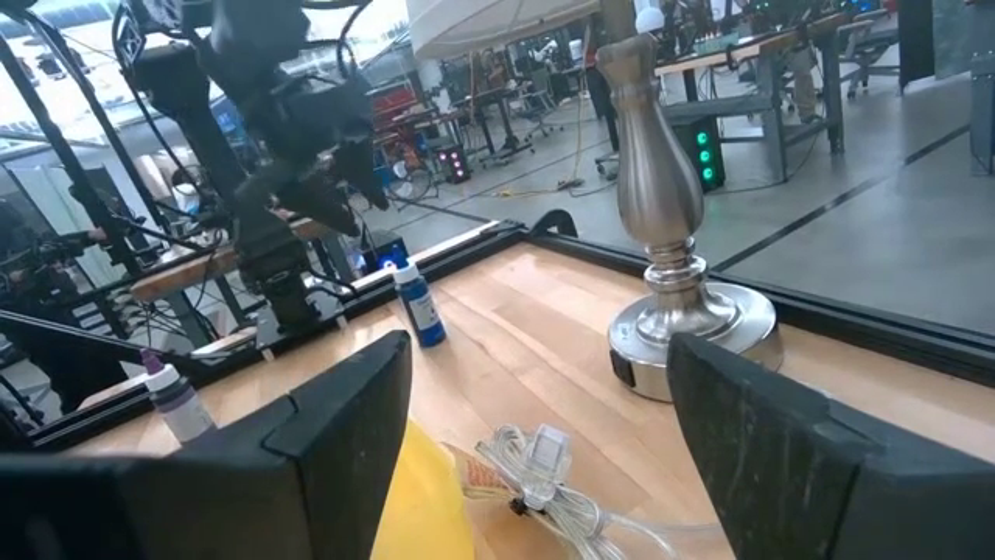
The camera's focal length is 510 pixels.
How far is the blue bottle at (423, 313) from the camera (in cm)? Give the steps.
Physical size: about 9.5 cm
Edge pixels: (404, 268), (436, 344)
Size in the image = sqrt((436 - 404)^2 + (344 - 268)^2) = 82 px
Depth = focal length * physical size / size in the image = 510 * 9.5 / 82 = 59.1 cm
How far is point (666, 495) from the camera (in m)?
0.302
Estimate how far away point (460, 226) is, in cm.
335.4
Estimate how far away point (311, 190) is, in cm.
45.8
